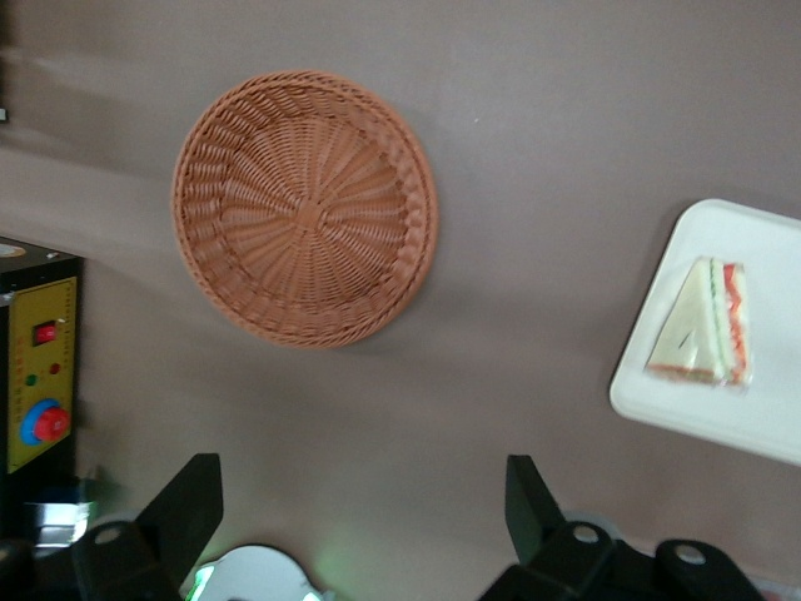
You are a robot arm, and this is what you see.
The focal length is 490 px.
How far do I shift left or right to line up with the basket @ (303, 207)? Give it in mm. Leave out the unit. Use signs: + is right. -100
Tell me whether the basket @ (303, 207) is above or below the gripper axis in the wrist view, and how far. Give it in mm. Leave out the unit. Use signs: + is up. 99
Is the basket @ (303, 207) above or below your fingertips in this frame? above
